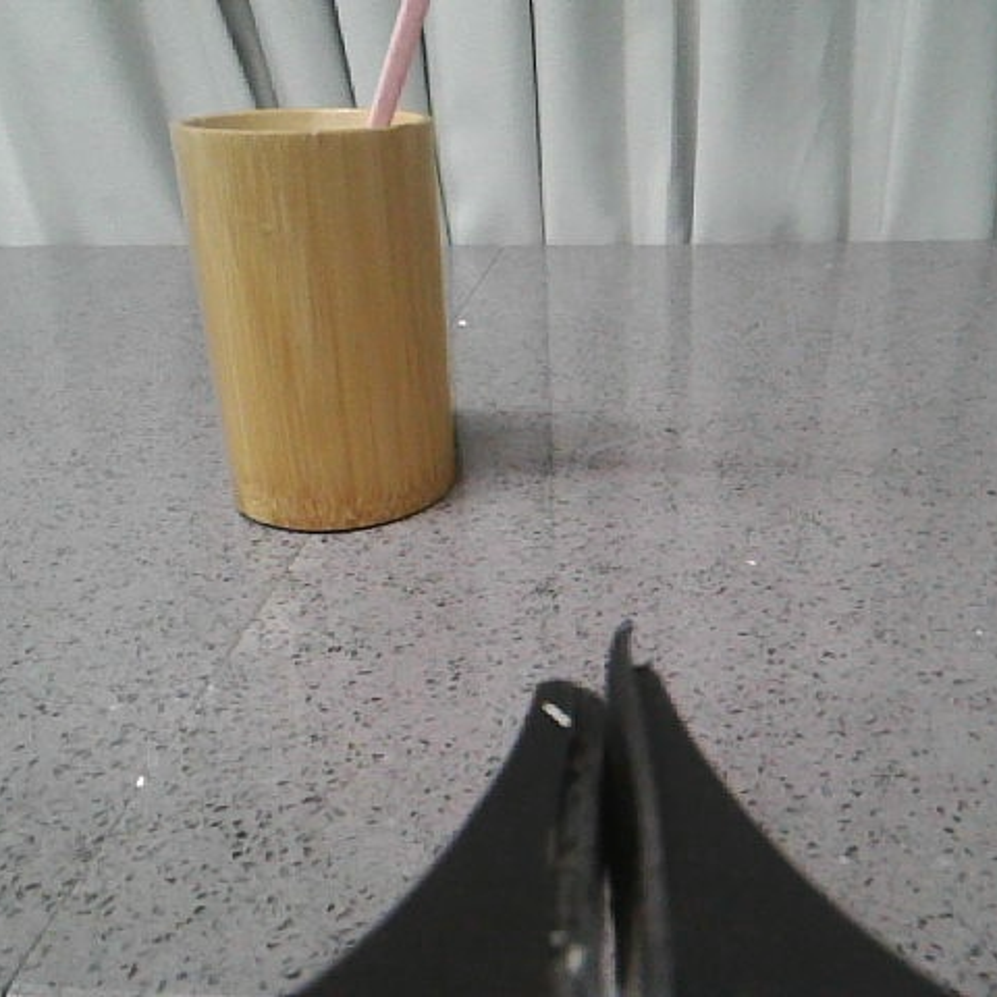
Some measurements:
end effector lateral offset to the bamboo holder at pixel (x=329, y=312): Left: 8.4 cm
claw tip to the chopstick distance: 25.1 cm
required vertical TCP shift to the bamboo holder, wrist frame: Up: 0.6 cm
the bamboo holder depth along approach from the gripper tips: 21.9 cm
